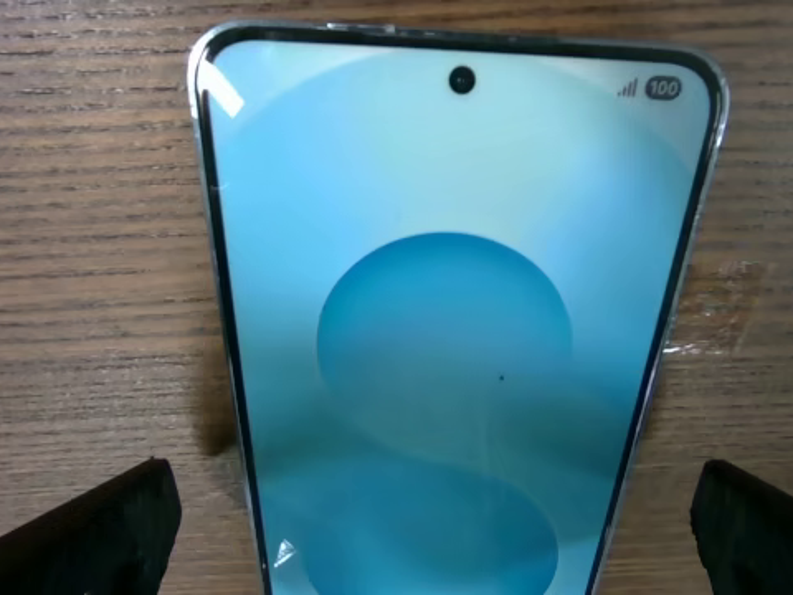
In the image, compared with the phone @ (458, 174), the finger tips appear lower.
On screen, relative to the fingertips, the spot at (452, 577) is lower.
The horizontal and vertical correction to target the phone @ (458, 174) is 0 inches right and 2 inches up.
